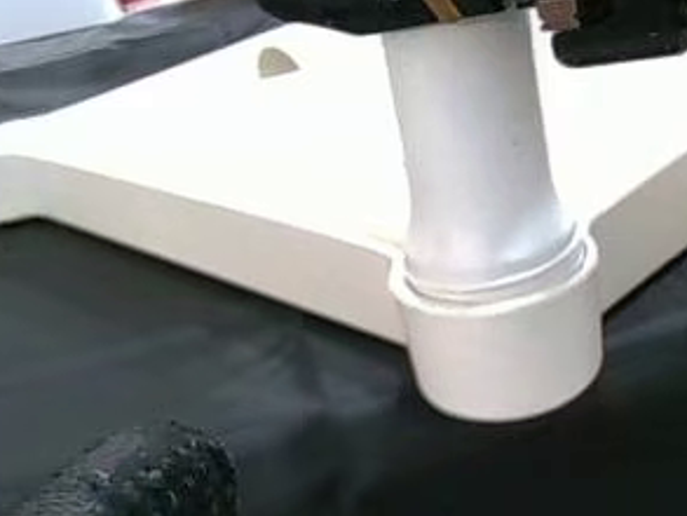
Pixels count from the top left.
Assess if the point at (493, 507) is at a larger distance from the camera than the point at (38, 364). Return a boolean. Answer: false
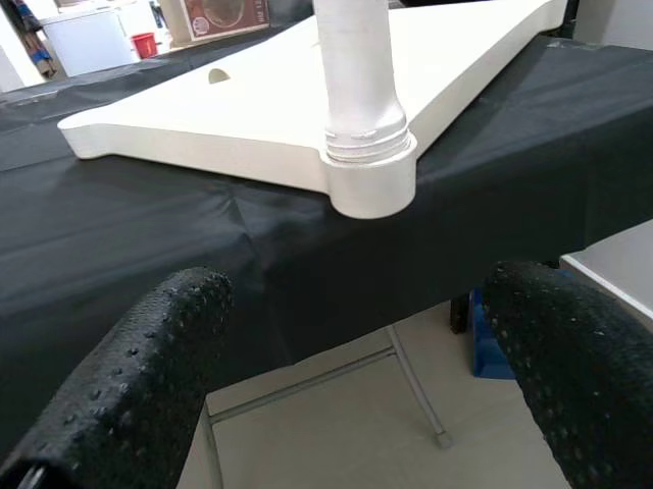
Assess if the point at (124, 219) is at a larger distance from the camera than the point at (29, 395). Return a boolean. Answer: true
